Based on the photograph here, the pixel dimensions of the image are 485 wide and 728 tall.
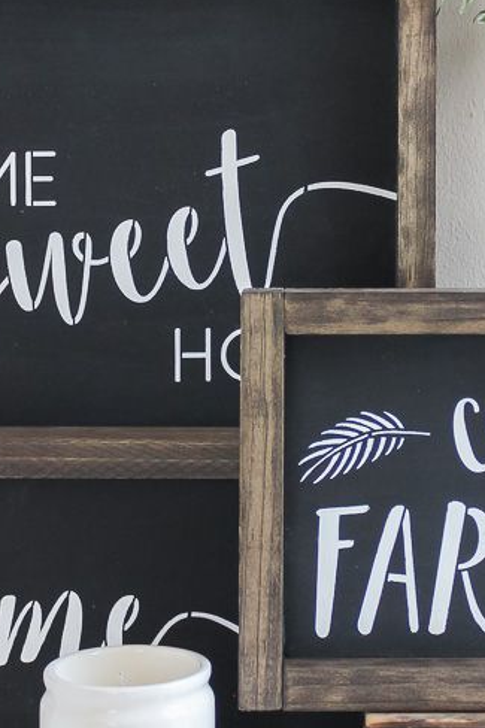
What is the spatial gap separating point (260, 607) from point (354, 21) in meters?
0.39

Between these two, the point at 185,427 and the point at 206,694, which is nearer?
the point at 206,694

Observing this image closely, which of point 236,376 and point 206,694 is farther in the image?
point 236,376

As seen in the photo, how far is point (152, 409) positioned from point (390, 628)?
0.22 meters

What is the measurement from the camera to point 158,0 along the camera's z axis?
32.5 inches

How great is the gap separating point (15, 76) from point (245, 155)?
0.16 m

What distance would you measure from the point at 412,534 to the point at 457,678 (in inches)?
3.4

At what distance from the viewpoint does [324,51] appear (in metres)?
0.82

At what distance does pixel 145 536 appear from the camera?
0.81 meters

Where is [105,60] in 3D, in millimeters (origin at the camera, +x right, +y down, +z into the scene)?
(-92, -204, 827)

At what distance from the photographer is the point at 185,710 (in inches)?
27.0

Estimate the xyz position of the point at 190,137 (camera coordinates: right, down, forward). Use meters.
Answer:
(-0.03, -0.15, 0.83)

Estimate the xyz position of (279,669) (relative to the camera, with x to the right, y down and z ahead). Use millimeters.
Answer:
(22, 176, 716)

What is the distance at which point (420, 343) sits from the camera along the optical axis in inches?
28.2

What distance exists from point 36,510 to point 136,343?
13 centimetres

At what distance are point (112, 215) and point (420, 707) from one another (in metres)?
0.37

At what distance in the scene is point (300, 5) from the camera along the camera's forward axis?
82 cm

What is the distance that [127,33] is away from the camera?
83 centimetres

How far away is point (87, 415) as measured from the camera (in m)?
0.84

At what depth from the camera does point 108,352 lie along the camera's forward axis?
2.75 feet
